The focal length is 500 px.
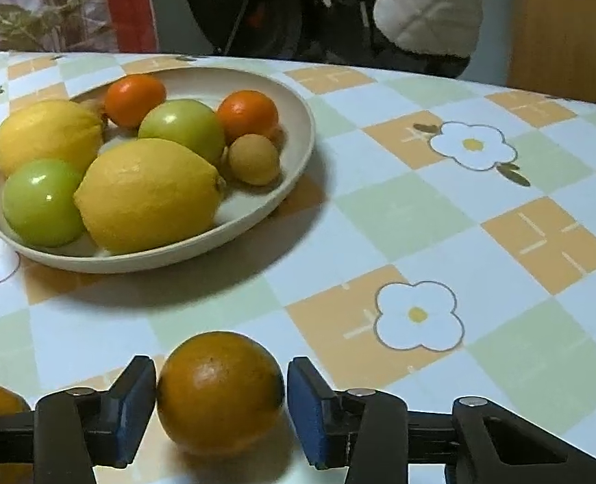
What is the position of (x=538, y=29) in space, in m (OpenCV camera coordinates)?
(0.258, -0.219, 0.462)

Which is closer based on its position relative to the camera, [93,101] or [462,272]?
[462,272]

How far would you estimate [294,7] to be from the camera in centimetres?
110.5

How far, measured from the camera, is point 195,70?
346mm

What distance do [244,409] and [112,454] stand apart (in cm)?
5.0

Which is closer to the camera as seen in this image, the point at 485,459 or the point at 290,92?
the point at 485,459

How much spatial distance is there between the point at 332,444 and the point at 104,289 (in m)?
0.169

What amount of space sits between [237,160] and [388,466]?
0.212 metres

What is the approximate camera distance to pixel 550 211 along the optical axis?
0.852 ft

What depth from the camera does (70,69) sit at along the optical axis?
444 mm

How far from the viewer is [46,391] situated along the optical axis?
0.626 feet

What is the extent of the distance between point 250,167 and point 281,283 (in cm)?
6.8

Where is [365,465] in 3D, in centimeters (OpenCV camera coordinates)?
(1.1, 3.4, 7.3)

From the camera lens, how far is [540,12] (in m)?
0.449

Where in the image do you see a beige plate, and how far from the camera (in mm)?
(303, 121), 289 mm

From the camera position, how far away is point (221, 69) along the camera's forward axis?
34.1 centimetres

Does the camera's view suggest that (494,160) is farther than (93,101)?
No

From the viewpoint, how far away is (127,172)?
21.0 cm
